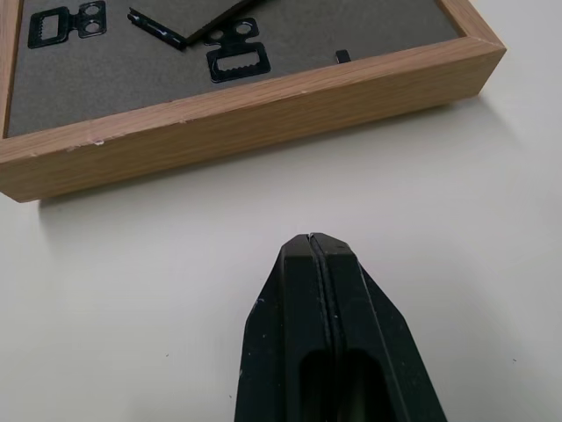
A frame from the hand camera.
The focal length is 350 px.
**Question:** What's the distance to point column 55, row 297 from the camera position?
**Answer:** 116 mm.

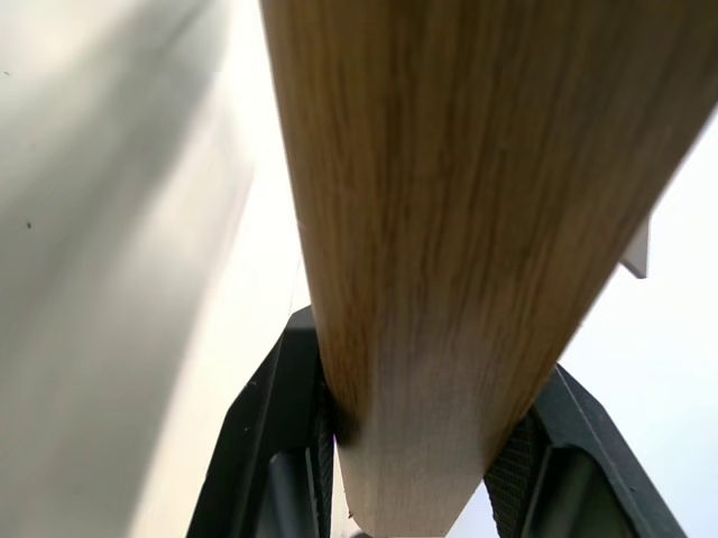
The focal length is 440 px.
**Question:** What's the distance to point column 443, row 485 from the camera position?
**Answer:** 77 mm.

